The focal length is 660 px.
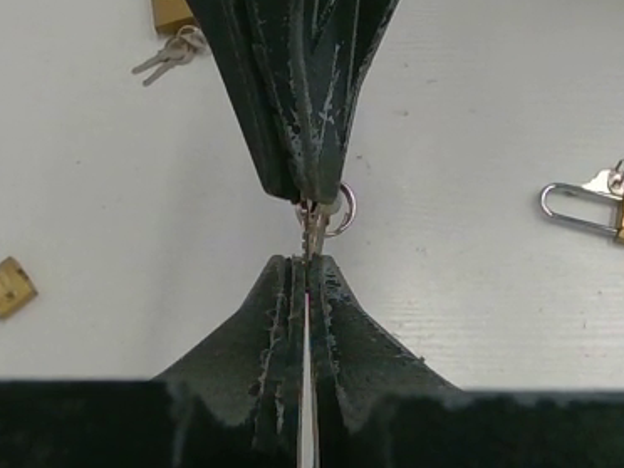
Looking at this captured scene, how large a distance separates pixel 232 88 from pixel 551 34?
365mm

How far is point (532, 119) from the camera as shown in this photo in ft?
1.38

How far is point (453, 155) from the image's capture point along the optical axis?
41.8cm

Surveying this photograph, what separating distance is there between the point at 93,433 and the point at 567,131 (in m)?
0.43

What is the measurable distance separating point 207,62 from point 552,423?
0.45 metres

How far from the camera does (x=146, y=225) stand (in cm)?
42.1

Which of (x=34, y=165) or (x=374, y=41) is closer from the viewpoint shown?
(x=374, y=41)

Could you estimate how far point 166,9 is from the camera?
1.479 feet

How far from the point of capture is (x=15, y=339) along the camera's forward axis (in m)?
0.41

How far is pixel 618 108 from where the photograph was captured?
0.42 m

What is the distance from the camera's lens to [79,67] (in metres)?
0.46

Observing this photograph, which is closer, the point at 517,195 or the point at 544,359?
the point at 544,359

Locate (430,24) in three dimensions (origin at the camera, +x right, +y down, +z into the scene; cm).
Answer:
(8.2, -14.5, 44.8)

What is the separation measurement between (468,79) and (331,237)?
0.14 metres

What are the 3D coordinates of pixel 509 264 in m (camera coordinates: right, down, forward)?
(0.118, 0.018, 0.395)

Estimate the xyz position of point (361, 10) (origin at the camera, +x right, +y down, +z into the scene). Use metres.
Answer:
(0.012, -0.052, 0.151)

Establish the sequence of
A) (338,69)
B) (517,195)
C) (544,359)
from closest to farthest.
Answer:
(338,69)
(544,359)
(517,195)

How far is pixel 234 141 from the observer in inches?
17.08

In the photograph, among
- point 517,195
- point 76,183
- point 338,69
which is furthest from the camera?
point 76,183

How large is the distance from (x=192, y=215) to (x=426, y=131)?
0.16 metres

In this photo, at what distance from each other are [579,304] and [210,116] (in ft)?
0.85

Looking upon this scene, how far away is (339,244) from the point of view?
407 millimetres

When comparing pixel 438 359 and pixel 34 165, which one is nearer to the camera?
pixel 438 359
